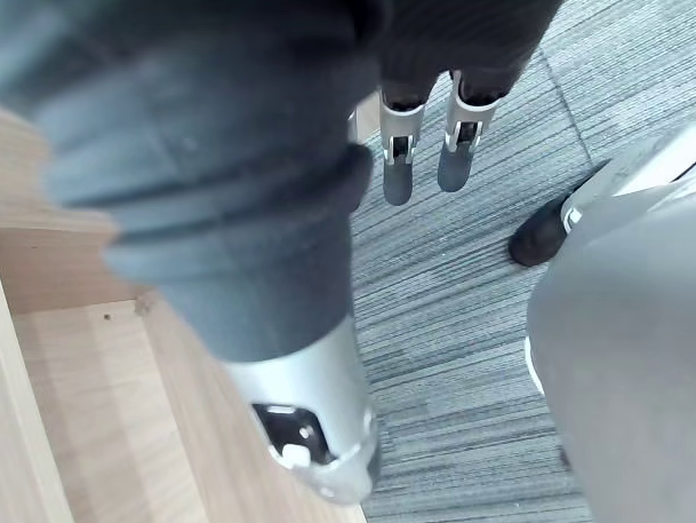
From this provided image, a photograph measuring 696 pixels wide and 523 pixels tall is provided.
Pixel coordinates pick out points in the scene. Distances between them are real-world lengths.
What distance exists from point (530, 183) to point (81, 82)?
1.970 ft

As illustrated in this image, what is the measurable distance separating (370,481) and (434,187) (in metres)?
0.580

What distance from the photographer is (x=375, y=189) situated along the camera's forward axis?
643 millimetres

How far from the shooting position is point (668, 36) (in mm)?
472

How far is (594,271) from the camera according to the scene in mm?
95

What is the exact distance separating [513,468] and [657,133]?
0.542 metres

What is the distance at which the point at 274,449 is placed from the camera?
6.1 centimetres

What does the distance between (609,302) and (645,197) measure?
0.500 feet

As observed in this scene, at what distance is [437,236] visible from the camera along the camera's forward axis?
1.970ft

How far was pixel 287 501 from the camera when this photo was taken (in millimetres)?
649

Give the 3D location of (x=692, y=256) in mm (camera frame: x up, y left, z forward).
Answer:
(1, -74, 74)

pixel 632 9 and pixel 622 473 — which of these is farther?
pixel 632 9

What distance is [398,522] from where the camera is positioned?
25.15 inches

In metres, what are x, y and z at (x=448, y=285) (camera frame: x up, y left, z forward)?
(-0.042, -0.172, 0.594)

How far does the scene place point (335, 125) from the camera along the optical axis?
0.163 feet

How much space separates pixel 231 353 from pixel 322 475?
1.09 inches

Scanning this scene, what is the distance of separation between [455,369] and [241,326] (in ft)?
1.975

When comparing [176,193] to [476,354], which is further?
[476,354]

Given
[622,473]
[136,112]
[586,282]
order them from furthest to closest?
[586,282] > [622,473] > [136,112]

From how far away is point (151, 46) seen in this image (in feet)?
0.123

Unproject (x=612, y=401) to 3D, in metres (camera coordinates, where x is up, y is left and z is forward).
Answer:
(-0.030, -0.057, 0.074)

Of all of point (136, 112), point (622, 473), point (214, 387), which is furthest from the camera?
point (214, 387)
